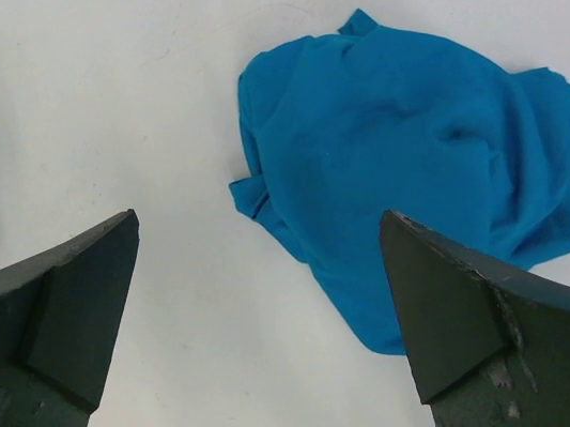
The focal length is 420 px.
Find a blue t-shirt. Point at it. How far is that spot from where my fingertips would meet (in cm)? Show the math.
Where the fingertips would meet: at (258, 220), depth ≈ 14.9 cm
Blue t-shirt: at (428, 159), depth ≈ 24.8 cm
Forward = object depth - fingertip depth = 24.8 - 14.9 = 9.9 cm
Right of the fingertips ≈ 10.0 cm
Down from the fingertips ≈ -2.5 cm
Total distance = √(forward² + right² + down²) = √(9.9² + 10.0² + (-2.5)²) = 14.3 cm
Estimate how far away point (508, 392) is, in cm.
7.4
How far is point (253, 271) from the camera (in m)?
0.35
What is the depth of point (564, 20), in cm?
33.6
